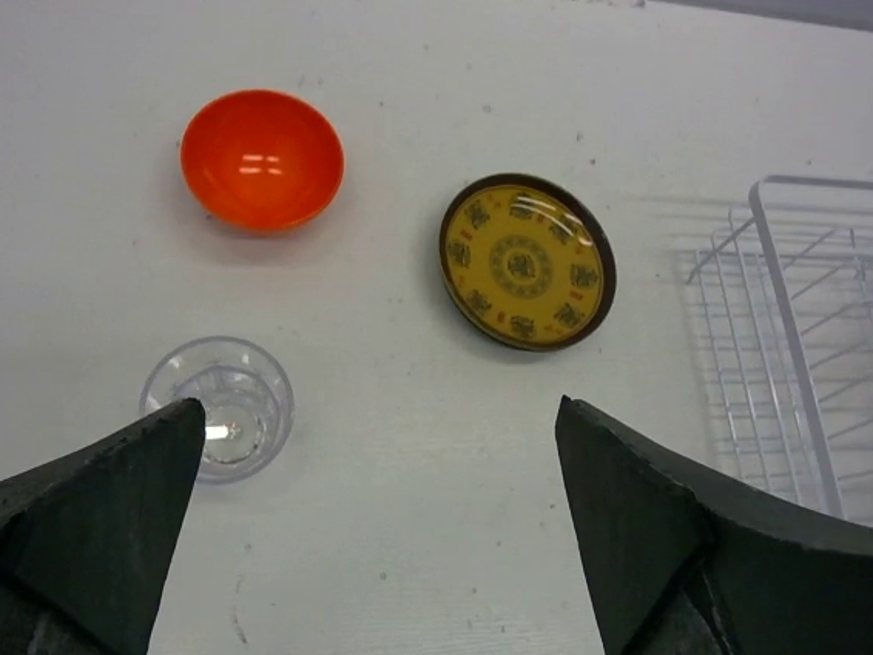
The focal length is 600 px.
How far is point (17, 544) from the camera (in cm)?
7.9
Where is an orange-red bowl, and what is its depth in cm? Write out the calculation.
Location: (262, 156)
Endpoints: (181, 160), (343, 160)
Apparent size = 343 − 181 = 162 px
True size ≈ 11.2 cm
Depth = focal length × true size ÷ apparent size = 600 × 11.2 ÷ 162 = 41.5 cm
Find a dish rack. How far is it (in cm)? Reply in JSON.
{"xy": [804, 264], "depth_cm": 56.6}
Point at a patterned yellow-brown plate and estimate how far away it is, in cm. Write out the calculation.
Location: (529, 272)
Endpoints: (458, 195), (593, 330)
Apparent size = √((593 − 458)² + (330 − 195)²) = 191 px
True size ≈ 15.1 cm
Depth = focal length × true size ÷ apparent size = 600 × 15.1 ÷ 191 = 47.4 cm
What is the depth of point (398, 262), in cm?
48.0
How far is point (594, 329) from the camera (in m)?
0.470
